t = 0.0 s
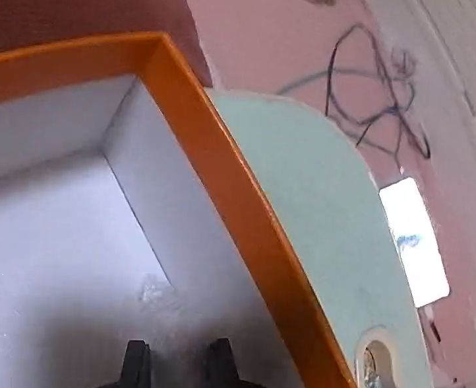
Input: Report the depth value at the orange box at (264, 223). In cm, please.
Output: 10.9
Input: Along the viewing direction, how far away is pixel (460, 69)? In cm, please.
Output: 63.2
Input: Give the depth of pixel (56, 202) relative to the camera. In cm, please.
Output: 13.1
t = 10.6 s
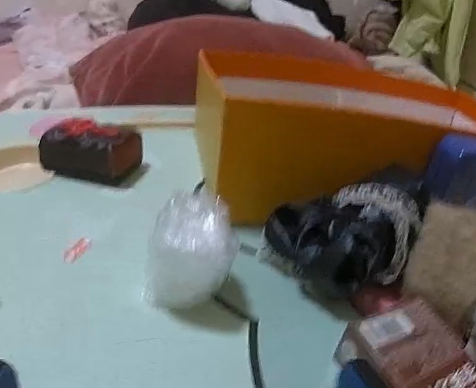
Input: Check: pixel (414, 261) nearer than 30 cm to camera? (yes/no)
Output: Yes
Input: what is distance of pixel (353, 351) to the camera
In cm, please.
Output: 13.1
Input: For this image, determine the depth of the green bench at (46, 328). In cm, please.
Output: 13.5
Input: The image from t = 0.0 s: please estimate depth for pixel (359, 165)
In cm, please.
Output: 24.2
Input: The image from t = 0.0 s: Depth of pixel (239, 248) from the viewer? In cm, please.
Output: 11.7
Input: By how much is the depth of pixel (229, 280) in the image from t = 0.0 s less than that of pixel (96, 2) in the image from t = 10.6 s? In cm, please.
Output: 100.7
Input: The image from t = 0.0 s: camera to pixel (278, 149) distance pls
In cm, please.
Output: 20.7
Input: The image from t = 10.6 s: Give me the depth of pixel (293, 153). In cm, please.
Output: 18.5
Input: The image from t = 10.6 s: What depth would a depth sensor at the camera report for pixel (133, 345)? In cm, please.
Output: 13.5
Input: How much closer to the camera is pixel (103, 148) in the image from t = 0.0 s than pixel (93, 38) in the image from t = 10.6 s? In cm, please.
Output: 86.0
